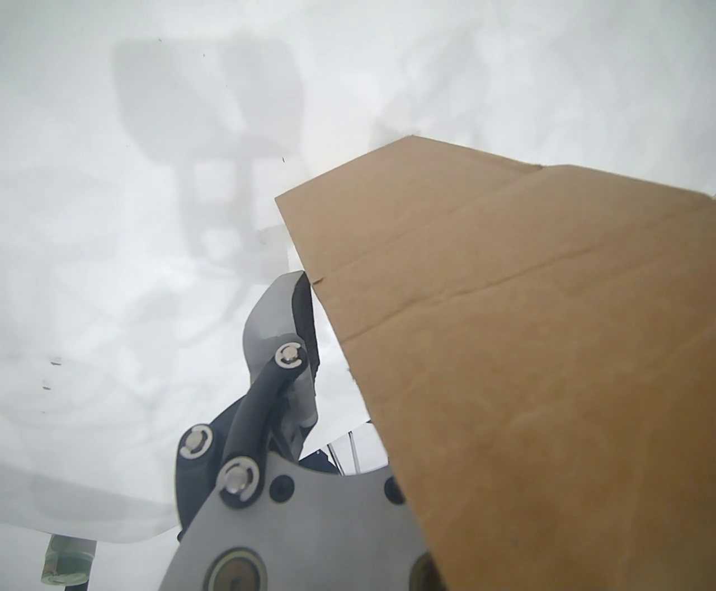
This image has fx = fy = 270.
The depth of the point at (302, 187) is 13.0 centimeters.
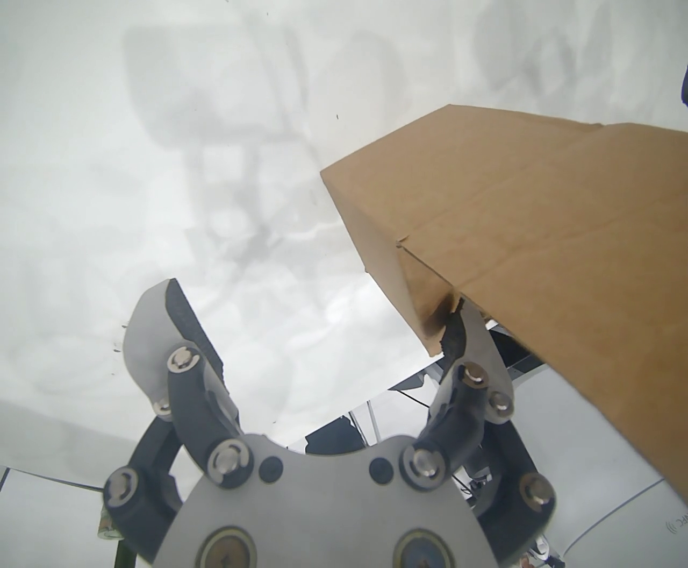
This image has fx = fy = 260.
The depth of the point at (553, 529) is 28.6 centimeters.
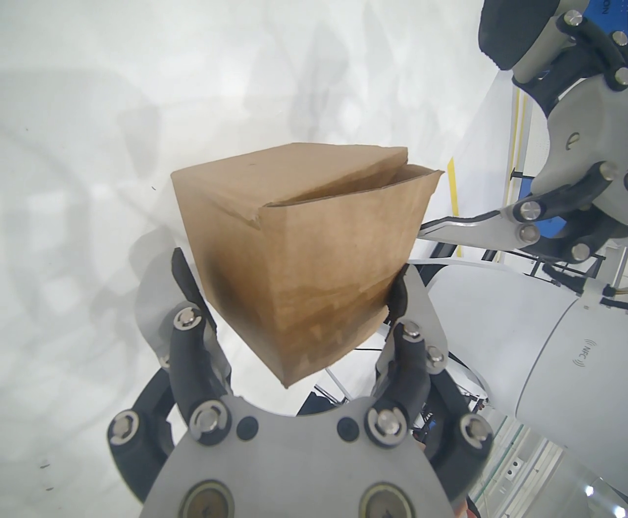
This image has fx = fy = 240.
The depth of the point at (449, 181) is 183.4 centimeters.
